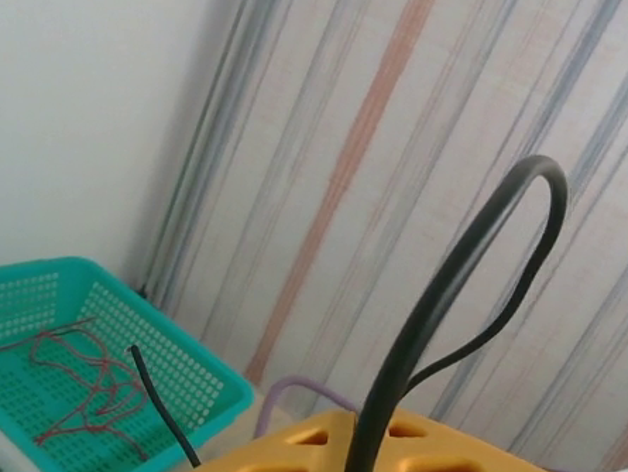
**Question:** How far does the camera sit from point (48, 92) in cm?
**Answer:** ~73.4 cm

**Question:** Say the depth of point (21, 23). In cm, please.
**Answer:** ~65.7 cm

**Question:** Tell me how far into the scene point (7, 12) sits, measured from the camera. In cm, please.
**Answer:** ~63.9 cm

**Question:** Report the point-to-point distance between point (596, 133) and point (48, 92). In cm, please.
**Answer:** ~70.6 cm

**Question:** What's the depth of point (370, 54) in this frame in cm?
**Answer:** ~79.2 cm

**Question:** I want the one farther from the camera, point (315, 341) or point (596, 133).
**Answer:** Point (315, 341)

